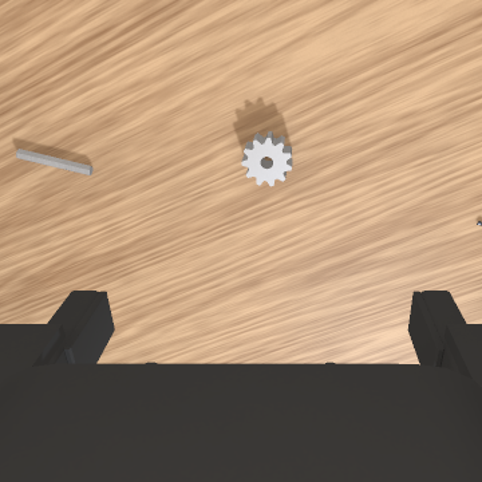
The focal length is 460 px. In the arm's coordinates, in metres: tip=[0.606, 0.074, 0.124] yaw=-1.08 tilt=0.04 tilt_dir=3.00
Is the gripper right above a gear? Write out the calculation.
Gear: at (267, 166)
Spot straight below the gripper: (278, 175)
Offset right in the image ≈ -0.006 m
Offset up in the image ≈ 0.003 m
Image right, in the arm's axes = (cos(yaw), sin(yaw)) = (cos(-1.08), sin(-1.08)) = (0.471, -0.882)
Image up, in the arm's axes = (-sin(yaw), cos(yaw)) = (0.882, 0.471)
Move = offset right × image right + offset up × image up = -0.006 × (0.471, -0.882) + 0.003 × (0.882, 0.471) = (0.000, 0.007) m
Target = tip + move = (0.606, 0.074) + (0.000, 0.007) = (0.606, 0.081) m
Length of the move = √(0.000² + 0.007²) = 0.007 m
Lined up (within 0.02 m)? 0.007 < 0.02, so yes
